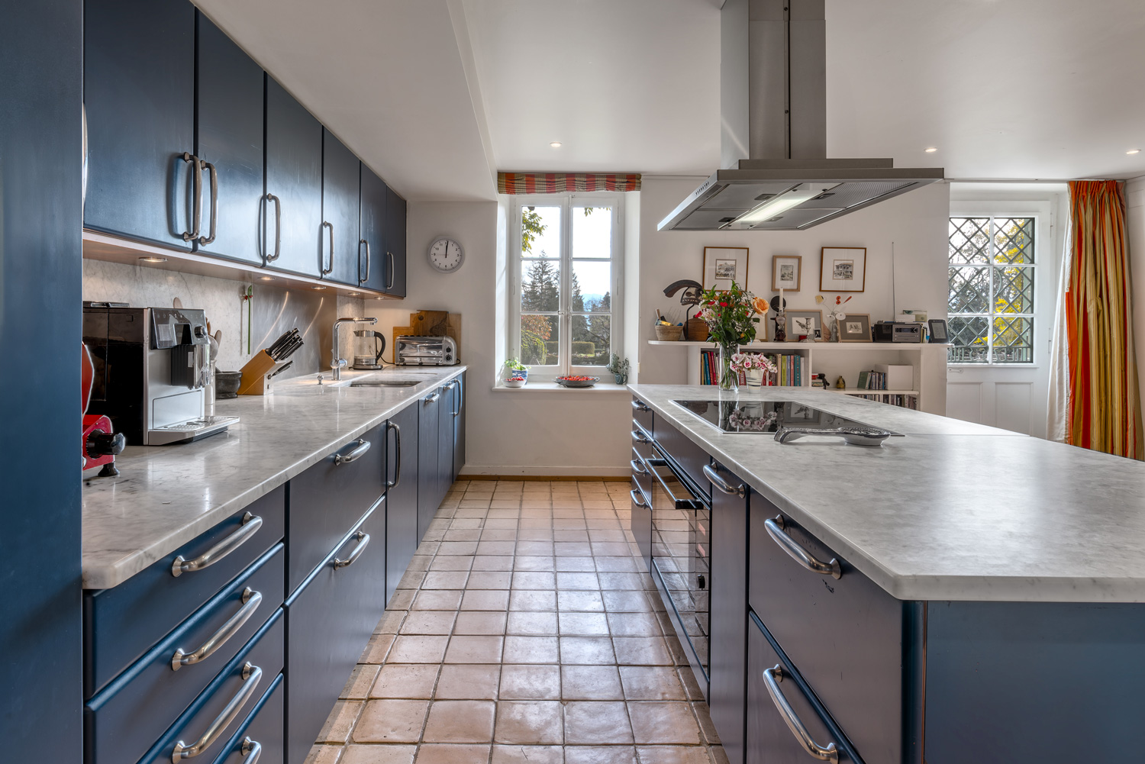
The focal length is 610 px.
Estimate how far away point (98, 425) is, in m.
1.124
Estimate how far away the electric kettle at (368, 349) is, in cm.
452.3
